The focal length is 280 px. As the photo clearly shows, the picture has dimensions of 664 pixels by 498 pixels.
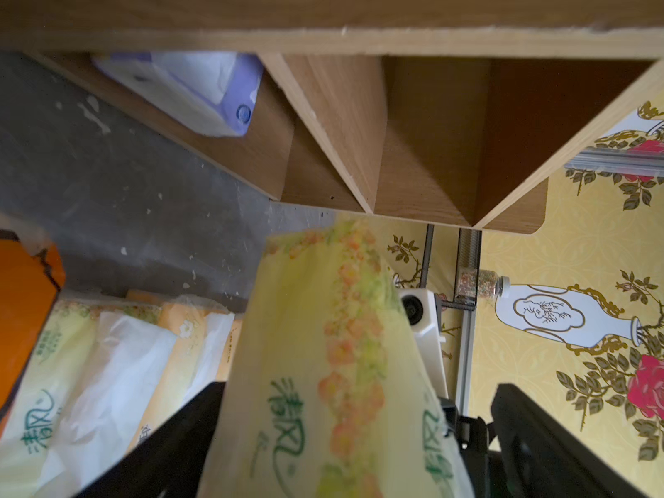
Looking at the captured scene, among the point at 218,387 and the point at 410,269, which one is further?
the point at 410,269

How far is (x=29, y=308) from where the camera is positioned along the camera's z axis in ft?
0.464

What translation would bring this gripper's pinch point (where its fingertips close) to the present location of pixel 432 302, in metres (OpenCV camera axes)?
(0.068, -0.010, 0.110)

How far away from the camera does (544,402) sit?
0.626 m

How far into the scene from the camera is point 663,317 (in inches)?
23.83

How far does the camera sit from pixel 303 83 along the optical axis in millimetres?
150

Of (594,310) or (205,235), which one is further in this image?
(594,310)

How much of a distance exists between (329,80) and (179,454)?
0.193 metres

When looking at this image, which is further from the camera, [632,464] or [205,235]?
[632,464]

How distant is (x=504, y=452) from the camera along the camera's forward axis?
0.274ft

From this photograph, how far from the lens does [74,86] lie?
0.207 metres

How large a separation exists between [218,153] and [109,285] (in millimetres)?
153

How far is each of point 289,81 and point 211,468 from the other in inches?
5.79

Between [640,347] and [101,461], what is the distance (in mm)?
978

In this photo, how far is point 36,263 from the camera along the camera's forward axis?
0.143 meters

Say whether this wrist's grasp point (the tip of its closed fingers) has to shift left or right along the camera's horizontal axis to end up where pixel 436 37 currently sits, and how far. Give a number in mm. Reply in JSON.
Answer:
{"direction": "right", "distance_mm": 26}

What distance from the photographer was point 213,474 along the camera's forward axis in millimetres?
73

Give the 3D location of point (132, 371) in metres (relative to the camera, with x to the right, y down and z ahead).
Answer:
(-0.129, 0.075, 0.197)

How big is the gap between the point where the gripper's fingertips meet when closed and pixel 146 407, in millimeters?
208

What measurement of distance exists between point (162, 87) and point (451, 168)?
34.0cm

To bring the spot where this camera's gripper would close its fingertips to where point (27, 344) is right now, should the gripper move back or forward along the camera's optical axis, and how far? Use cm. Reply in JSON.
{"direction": "forward", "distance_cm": 4.7}

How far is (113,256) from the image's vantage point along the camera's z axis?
249mm

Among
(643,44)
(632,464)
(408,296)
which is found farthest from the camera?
(632,464)

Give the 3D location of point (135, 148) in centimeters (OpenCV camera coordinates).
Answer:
(-16.6, -8.0, 25.2)

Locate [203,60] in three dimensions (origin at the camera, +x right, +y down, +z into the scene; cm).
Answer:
(-8.6, -12.0, 19.4)

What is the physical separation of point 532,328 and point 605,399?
0.200 meters

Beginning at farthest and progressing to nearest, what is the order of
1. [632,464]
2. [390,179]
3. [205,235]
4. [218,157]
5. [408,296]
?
1. [632,464]
2. [390,179]
3. [205,235]
4. [218,157]
5. [408,296]
